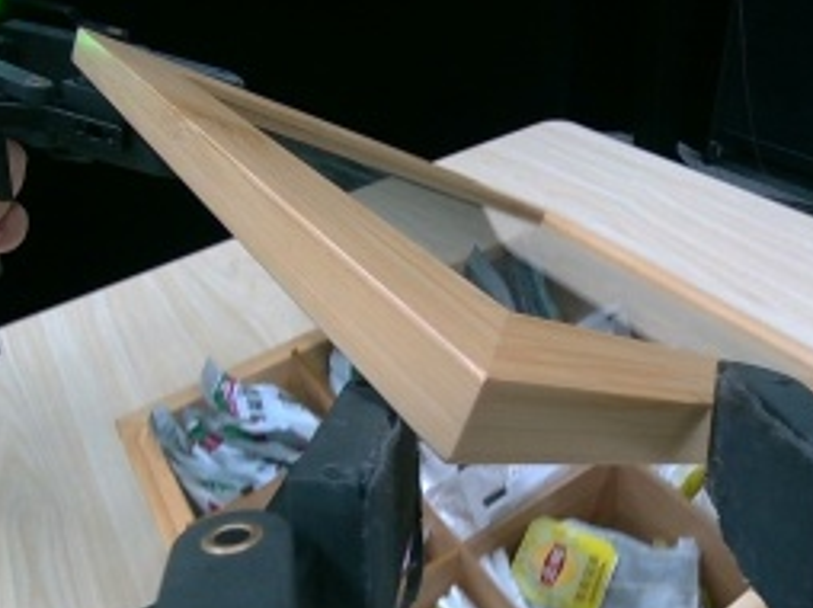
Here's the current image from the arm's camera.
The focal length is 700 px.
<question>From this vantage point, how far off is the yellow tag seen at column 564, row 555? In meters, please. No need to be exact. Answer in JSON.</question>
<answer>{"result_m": 0.24}</answer>
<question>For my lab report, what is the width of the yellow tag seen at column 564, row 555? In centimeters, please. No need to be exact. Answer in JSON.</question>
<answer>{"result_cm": 3}</answer>
